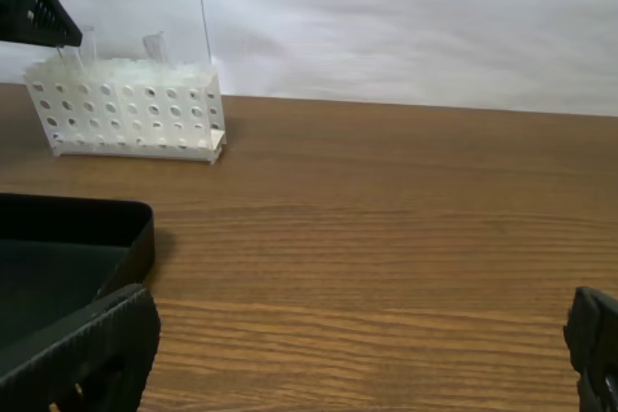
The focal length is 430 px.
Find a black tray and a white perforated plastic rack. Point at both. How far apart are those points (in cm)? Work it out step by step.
Black tray: at (44, 250), depth ≈ 33.7 cm
White perforated plastic rack: at (122, 106), depth ≈ 43.4 cm
Difference in the image plane ≈ 13.3 cm
Depth difference = 43.4 − 33.7 = 9.7 cm
Total distance = √(difference in the image plane² + depth difference²) = √(13.3² + 9.7²) = 16.5 cm
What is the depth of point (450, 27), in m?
0.563
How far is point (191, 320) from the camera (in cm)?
29.3
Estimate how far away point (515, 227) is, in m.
0.400
